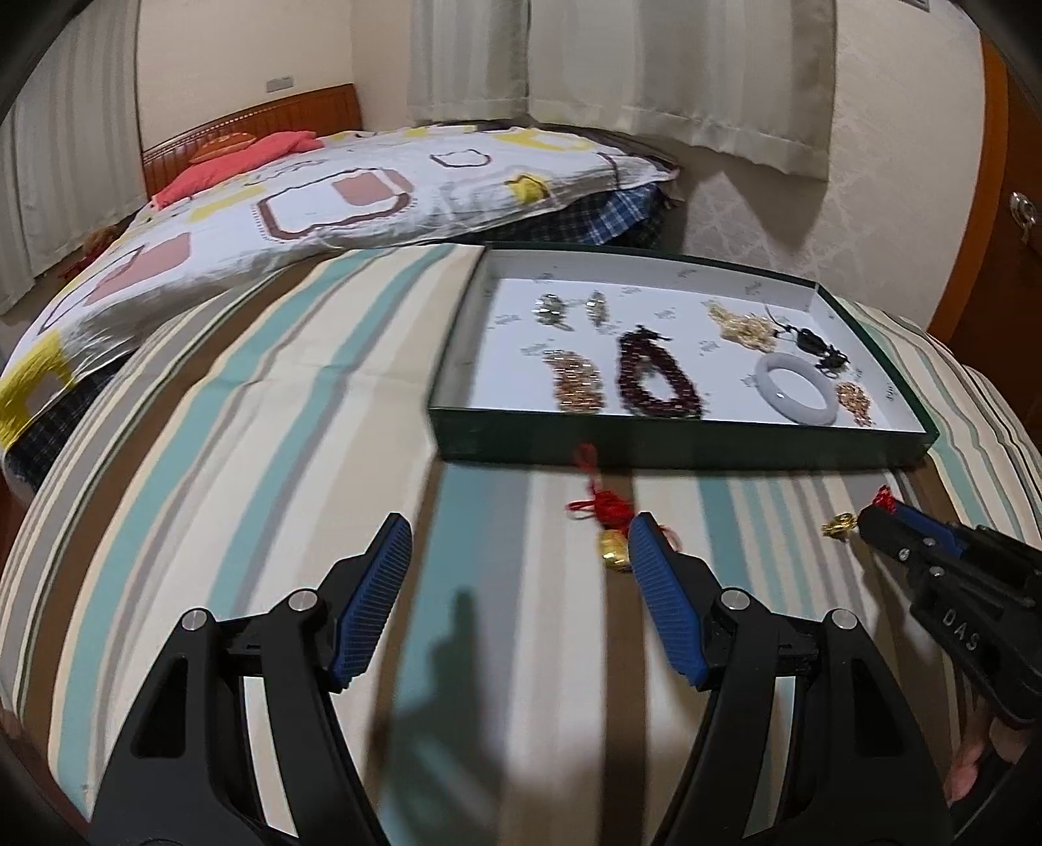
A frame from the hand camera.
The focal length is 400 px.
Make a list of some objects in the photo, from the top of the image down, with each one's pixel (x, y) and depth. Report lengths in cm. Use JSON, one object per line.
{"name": "silver earring", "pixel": [596, 306], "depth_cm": 30.2}
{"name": "silver earring", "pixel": [550, 310], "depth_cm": 28.2}
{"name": "brown bead bracelet", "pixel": [638, 353], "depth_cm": 24.0}
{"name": "black cord necklace", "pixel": [831, 361], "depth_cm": 25.6}
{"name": "white jade bangle", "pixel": [795, 411], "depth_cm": 21.3}

